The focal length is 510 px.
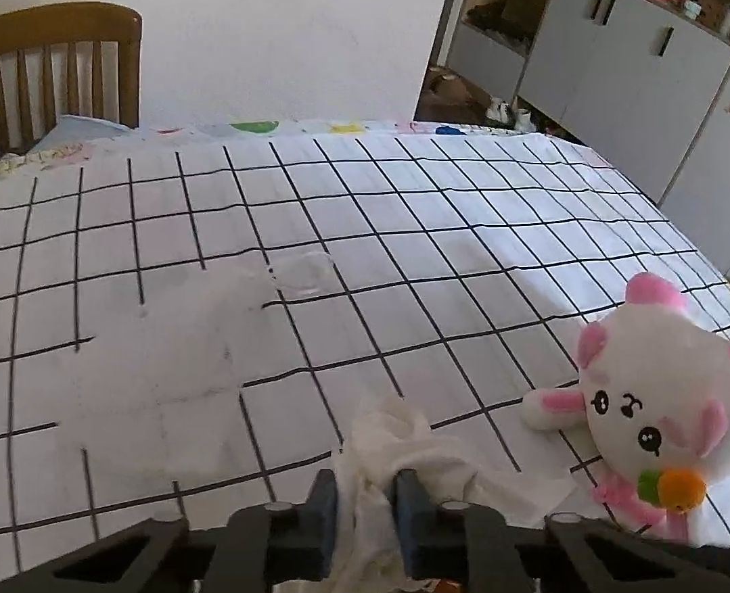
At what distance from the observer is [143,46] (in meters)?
0.880

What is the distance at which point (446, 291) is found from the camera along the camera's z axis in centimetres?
31.0

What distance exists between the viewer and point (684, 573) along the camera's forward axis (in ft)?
0.194

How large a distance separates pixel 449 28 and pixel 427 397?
301.4 cm

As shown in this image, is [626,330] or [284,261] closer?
[626,330]

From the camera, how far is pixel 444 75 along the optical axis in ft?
8.920

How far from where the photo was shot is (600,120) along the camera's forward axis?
6.756 ft

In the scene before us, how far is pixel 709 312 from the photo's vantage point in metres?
0.370

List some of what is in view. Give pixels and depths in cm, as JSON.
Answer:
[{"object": "crumpled white cloth", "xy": [405, 452], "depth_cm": 15.4}]

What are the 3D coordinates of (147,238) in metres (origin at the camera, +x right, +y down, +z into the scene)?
(-0.136, -0.039, 0.296)

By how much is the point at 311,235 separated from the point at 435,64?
9.546 ft

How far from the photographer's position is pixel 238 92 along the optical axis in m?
1.062

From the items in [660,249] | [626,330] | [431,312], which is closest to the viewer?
[626,330]

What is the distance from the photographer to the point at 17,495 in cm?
16.8

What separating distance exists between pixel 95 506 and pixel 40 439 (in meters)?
0.045

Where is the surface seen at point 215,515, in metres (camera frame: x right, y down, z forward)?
(-0.061, 0.087, 0.185)

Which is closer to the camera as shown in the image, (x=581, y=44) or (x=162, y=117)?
(x=162, y=117)

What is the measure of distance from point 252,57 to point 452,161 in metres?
0.782
